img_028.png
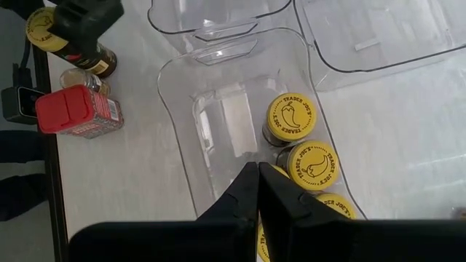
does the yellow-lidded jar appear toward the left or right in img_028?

right

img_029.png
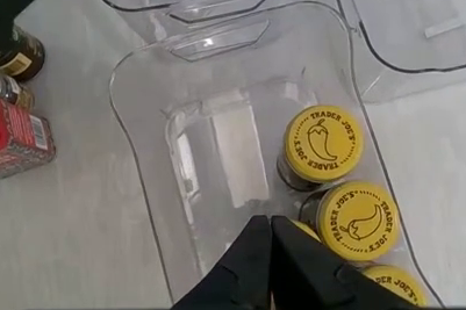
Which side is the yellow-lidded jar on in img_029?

right

